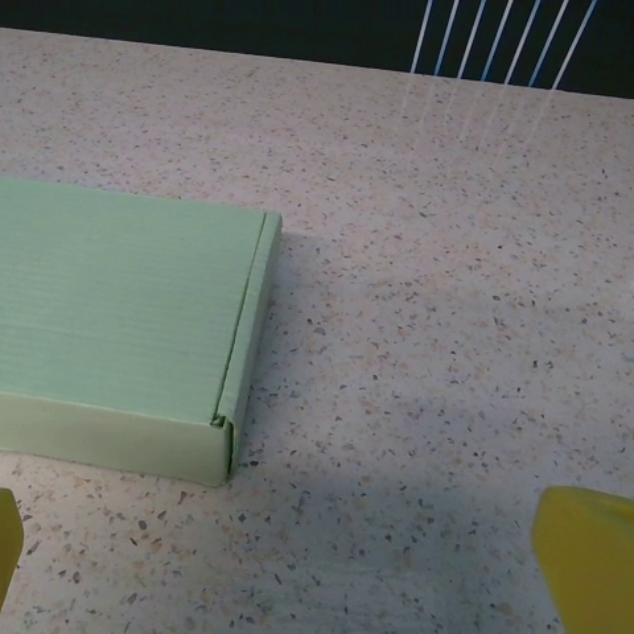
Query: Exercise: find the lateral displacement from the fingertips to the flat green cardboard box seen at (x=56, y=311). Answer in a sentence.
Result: The lateral shift required before the jaws line up with the flat green cardboard box is 74 millimeters to the left.
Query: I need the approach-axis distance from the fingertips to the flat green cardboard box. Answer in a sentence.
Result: The axial distance from the jaws to the flat green cardboard box is 91 millimeters.
